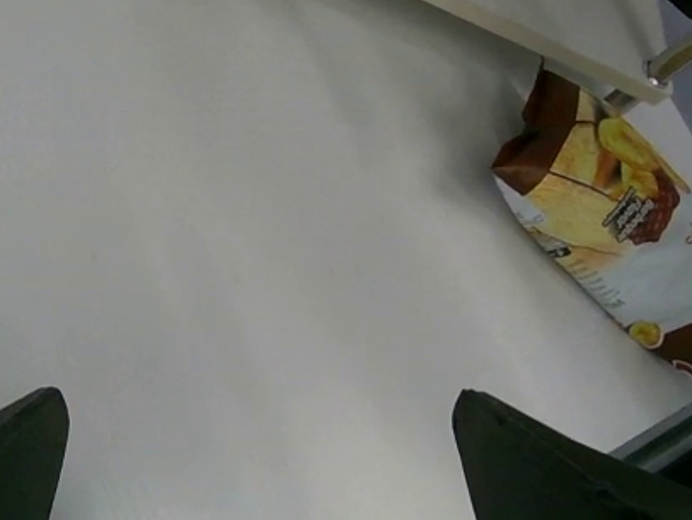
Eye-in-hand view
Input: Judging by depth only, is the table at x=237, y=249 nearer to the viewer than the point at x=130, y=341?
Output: no
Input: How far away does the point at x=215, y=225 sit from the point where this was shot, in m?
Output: About 0.444 m.
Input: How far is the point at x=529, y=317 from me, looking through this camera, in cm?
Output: It's roughly 54.2 cm from the lens.
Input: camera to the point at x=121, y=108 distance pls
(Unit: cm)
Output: 45.0 cm, roughly.
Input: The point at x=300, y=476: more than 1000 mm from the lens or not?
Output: no
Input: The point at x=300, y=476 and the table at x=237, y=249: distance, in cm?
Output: 15.4 cm or so.
